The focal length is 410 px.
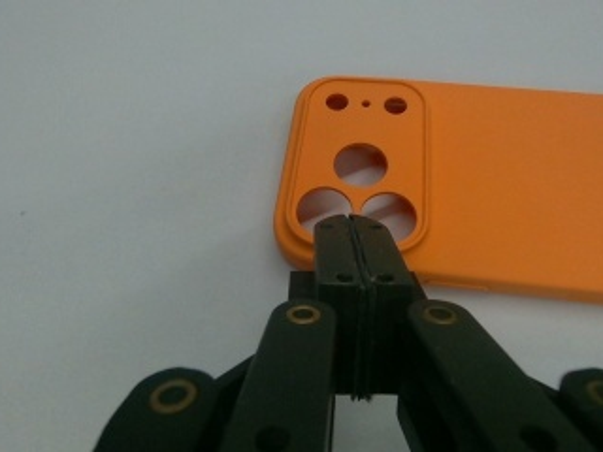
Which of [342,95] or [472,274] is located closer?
[472,274]

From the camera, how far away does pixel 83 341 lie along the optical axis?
0.405 ft

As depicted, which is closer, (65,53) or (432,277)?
(432,277)

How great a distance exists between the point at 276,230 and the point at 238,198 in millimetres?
26

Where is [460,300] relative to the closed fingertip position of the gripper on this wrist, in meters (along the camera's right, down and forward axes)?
(0.038, 0.016, 0.012)

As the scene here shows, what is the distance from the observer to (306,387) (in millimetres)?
50

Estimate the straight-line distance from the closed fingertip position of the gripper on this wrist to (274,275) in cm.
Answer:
2.8

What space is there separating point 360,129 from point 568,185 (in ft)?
0.223

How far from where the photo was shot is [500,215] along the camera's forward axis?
4.94 inches

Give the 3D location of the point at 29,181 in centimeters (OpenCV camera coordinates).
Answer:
(-10.1, -1.6, 15.0)

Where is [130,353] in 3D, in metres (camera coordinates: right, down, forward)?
(-0.051, 0.038, 0.121)

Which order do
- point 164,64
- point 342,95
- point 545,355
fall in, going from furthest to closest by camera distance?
point 164,64
point 342,95
point 545,355

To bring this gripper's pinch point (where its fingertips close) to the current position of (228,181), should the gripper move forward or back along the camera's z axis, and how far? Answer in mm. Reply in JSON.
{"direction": "forward", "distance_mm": 33}

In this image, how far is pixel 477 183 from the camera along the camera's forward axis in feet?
0.427

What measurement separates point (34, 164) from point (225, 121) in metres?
0.073

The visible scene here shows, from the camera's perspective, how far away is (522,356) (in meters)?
0.116

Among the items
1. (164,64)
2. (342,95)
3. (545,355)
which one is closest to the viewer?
(545,355)

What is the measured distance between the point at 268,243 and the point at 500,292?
7.4 centimetres

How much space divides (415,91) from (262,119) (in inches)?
2.25

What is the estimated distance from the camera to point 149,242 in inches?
5.40

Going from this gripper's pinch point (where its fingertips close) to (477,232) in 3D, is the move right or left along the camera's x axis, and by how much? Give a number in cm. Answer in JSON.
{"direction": "right", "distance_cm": 4.3}

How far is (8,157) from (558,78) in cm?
21.7

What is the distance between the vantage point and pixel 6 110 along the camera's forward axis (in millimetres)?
165

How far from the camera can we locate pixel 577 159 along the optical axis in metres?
0.132

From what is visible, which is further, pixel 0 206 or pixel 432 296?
pixel 0 206

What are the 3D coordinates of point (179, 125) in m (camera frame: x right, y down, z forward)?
(-0.047, -0.039, 0.158)

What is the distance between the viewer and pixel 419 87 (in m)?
0.144
